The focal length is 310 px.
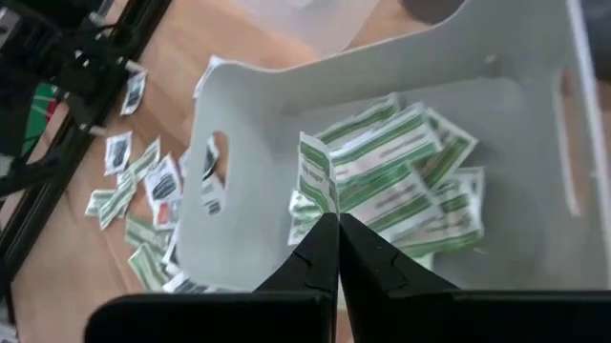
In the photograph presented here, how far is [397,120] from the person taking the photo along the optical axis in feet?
0.591

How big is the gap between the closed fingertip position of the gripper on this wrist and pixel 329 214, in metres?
0.008

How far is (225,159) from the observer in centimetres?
29.4

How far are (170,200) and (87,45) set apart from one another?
0.882 feet

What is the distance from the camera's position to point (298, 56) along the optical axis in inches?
10.85

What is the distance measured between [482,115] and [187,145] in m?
0.281

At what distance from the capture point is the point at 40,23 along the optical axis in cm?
35.8

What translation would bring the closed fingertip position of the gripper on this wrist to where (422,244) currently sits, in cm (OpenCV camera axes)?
(4.7, 1.9, 4.9)

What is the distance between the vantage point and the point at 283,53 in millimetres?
287

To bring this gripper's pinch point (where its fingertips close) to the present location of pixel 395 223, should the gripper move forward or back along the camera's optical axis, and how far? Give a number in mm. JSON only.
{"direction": "forward", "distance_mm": 57}

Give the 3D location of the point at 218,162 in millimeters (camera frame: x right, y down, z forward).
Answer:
(-89, -9, 298)

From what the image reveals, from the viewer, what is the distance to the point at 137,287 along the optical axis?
32.6 centimetres

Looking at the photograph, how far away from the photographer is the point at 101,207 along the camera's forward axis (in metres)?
0.401

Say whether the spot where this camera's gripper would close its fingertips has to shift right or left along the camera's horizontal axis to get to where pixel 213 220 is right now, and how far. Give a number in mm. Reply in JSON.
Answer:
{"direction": "left", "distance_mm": 75}

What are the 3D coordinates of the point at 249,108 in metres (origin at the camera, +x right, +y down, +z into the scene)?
(-0.045, -0.047, 0.229)

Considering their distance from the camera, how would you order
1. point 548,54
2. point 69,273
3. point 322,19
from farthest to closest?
point 69,273 > point 322,19 > point 548,54

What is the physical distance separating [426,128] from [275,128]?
4.99 inches

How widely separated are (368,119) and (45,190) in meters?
0.529

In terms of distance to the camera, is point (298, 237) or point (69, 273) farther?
point (69, 273)

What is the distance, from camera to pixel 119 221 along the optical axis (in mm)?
374

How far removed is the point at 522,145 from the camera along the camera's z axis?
0.167 meters

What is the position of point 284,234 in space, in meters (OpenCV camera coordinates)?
(-0.020, 0.049, 0.239)

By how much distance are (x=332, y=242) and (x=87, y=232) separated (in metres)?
0.457

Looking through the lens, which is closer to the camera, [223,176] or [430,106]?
[430,106]

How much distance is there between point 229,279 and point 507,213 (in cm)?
16.4

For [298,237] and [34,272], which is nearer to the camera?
[298,237]

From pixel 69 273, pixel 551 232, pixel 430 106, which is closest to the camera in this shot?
pixel 551 232
